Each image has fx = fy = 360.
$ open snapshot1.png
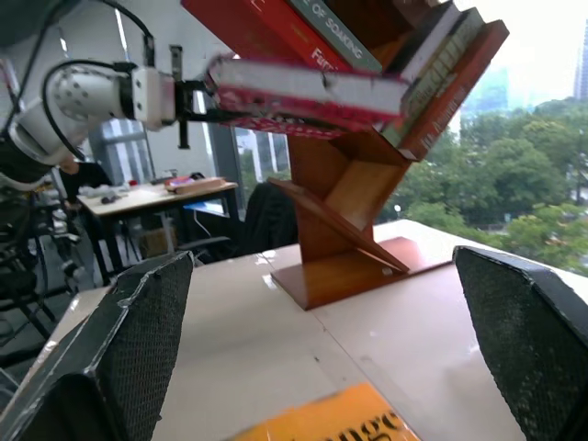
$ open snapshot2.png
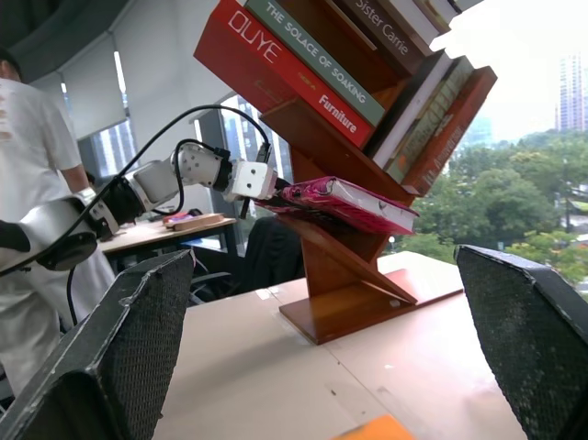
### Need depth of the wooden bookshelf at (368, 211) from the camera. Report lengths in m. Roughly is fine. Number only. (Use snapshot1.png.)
0.52

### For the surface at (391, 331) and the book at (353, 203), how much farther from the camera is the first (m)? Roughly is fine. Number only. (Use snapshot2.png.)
0.08

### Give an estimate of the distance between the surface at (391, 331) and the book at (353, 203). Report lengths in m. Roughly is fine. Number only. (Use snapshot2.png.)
0.20

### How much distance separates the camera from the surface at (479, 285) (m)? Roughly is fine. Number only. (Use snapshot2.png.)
0.09

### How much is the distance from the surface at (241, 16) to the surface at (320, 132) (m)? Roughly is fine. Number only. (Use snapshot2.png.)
0.17

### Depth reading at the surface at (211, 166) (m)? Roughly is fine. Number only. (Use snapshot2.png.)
0.49

